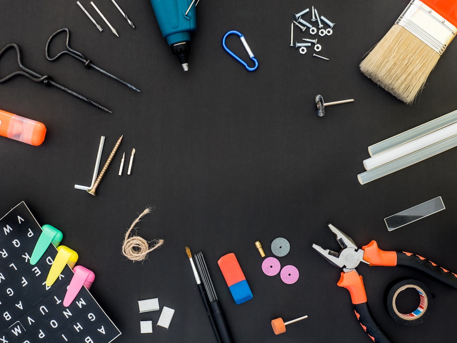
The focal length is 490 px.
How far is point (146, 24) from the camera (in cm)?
52.4
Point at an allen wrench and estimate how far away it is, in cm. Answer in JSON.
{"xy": [95, 169], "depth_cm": 51.9}
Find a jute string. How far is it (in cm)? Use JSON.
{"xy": [138, 242], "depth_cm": 51.3}
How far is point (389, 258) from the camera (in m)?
0.505
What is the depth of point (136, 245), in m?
0.513
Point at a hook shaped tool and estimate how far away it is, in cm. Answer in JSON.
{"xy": [79, 56], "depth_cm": 51.7}
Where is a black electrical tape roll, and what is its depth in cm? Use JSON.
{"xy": [420, 308], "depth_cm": 51.3}
